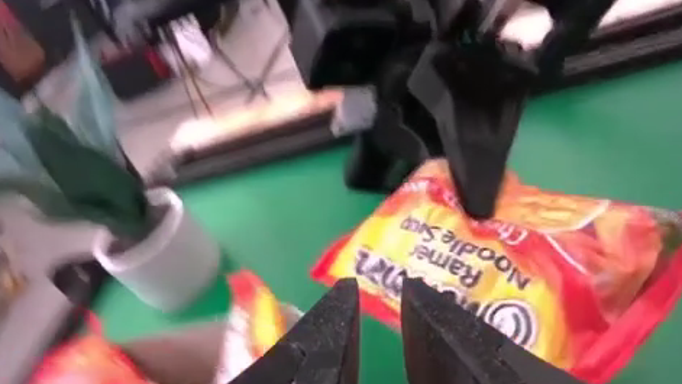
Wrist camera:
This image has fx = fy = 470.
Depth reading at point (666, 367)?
249mm.

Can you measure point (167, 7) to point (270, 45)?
2731mm.

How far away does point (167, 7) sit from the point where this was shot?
931mm.

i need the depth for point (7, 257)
2790mm.

